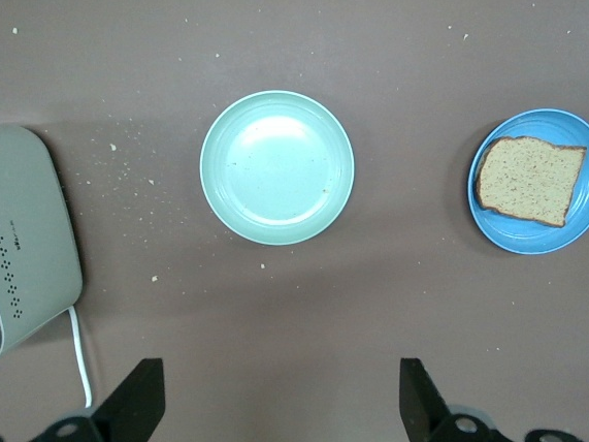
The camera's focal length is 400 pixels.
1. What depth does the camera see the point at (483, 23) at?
The depth is 51.0 centimeters.
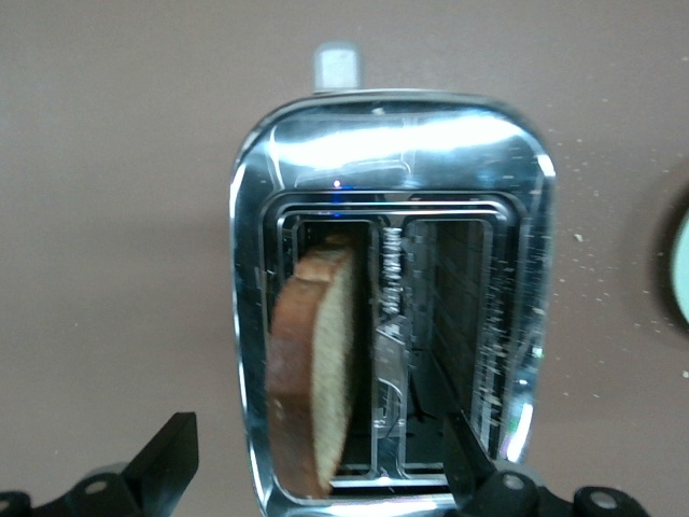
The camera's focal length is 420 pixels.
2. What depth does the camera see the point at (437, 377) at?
The depth is 24.7 centimeters.
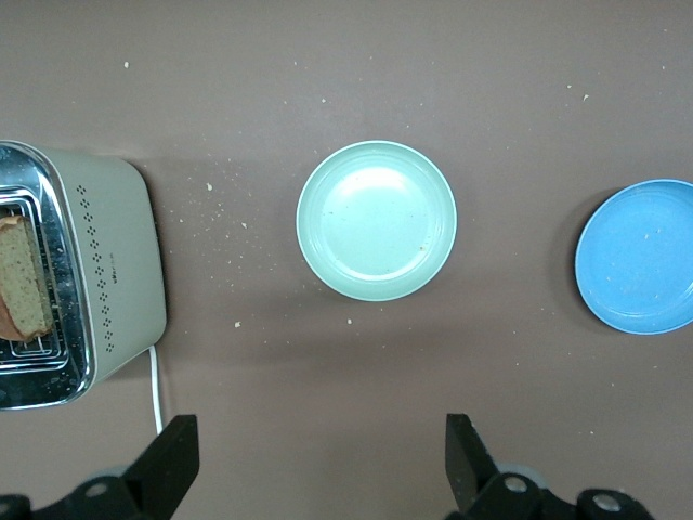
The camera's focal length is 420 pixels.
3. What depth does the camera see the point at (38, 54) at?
The depth is 51.4 centimeters.
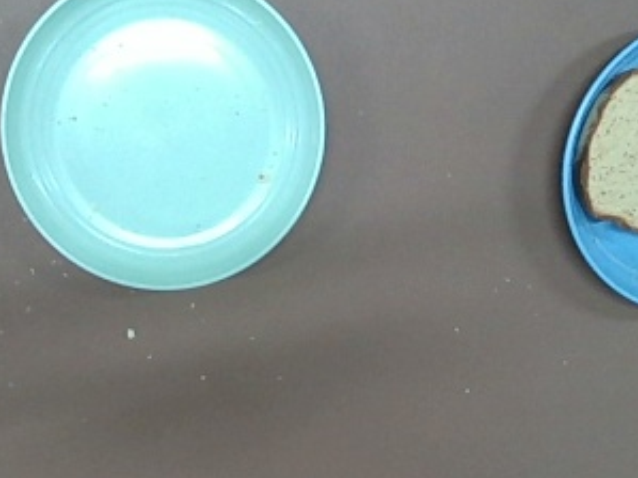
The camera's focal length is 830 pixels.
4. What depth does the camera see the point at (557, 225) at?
The depth is 58.1 centimeters.
